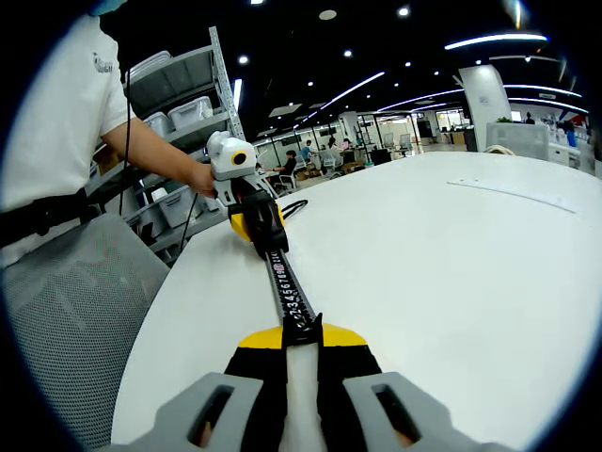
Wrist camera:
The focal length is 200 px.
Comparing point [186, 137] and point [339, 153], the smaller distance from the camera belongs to point [186, 137].
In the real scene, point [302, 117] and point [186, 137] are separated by 513.1 centimeters, point to point.
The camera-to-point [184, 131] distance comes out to 83.0 centimeters.
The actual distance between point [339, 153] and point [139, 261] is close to 493.6 centimeters.
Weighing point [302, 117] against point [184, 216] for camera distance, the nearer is point [184, 216].
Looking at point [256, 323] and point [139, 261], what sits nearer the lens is point [256, 323].
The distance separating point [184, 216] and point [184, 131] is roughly 59.4 centimeters.
